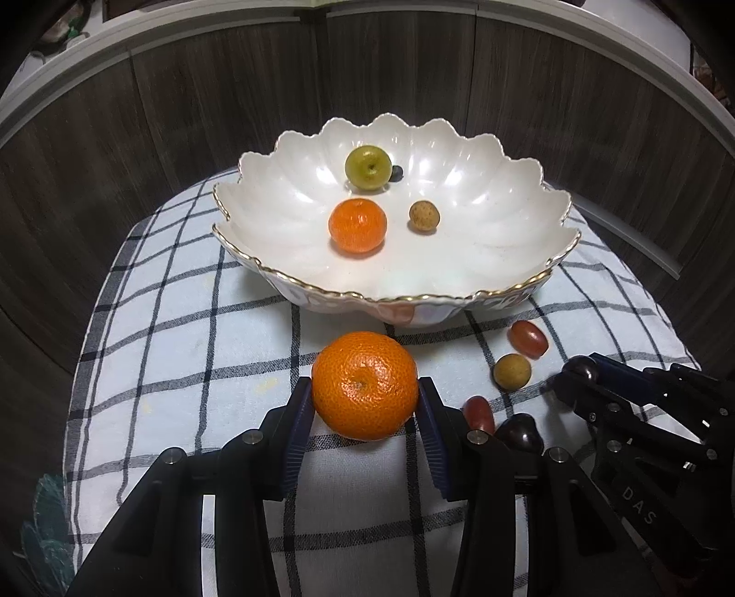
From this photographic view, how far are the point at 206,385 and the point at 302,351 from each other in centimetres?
6.8

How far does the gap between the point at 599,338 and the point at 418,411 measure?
0.571ft

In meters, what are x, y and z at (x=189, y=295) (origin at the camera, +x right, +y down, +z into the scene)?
(-0.144, -0.014, 0.203)

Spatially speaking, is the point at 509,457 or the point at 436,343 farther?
the point at 436,343

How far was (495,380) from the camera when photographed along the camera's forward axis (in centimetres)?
15.2

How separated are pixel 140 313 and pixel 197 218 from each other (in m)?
0.137

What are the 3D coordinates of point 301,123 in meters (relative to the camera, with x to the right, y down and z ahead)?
(-0.156, -0.476, 0.585)

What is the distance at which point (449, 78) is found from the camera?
39.3 cm

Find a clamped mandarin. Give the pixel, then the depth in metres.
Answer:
[364,385], 0.103 metres

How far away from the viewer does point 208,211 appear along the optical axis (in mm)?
279

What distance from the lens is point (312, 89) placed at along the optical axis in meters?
0.541

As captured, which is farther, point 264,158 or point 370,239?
point 264,158

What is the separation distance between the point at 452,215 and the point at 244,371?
226 mm

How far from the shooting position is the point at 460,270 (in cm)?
20.4

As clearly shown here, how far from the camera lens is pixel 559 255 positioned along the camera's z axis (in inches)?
5.44

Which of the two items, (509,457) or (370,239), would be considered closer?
(509,457)

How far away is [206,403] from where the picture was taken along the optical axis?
14.9cm

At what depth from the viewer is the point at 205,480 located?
6.1 cm
